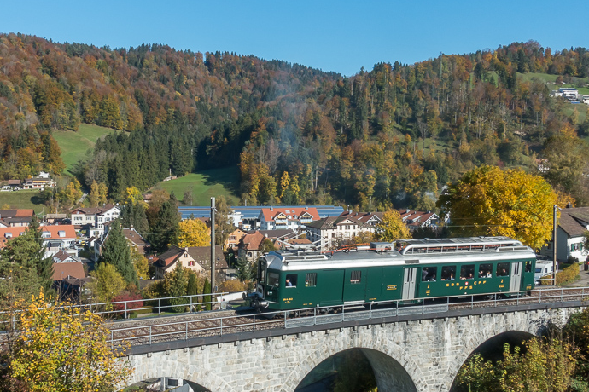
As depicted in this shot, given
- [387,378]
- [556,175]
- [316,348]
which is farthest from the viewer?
[556,175]

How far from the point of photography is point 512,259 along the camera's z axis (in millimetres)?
27006

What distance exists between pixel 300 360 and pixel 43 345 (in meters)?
8.66

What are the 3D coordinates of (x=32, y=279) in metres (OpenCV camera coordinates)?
(-15.24, 4.93, 34.38)

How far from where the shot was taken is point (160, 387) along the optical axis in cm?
2853

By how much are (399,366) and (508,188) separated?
841 inches

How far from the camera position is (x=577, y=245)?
5125 centimetres

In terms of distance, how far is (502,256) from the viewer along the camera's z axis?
26758 mm

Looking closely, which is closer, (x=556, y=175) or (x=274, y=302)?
(x=274, y=302)

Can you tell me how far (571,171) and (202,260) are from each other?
38.9 m

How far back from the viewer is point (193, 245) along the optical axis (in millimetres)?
73501

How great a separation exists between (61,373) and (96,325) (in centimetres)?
149

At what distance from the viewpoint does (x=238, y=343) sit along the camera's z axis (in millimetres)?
18317

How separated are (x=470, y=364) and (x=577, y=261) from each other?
1133 inches

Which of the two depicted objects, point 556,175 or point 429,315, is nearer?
point 429,315

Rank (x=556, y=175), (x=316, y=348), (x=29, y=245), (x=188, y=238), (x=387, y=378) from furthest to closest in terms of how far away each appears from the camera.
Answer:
(x=188, y=238), (x=556, y=175), (x=29, y=245), (x=387, y=378), (x=316, y=348)

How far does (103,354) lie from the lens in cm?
1406

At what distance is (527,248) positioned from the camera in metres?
28.3

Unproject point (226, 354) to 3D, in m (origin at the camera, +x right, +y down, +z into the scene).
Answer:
(-2.08, 4.89, 18.02)

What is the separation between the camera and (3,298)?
30.1 m

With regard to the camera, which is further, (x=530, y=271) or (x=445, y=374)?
(x=530, y=271)

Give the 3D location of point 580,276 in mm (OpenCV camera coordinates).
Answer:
(21624, 6151, 44979)

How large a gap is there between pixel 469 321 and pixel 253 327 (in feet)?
31.0
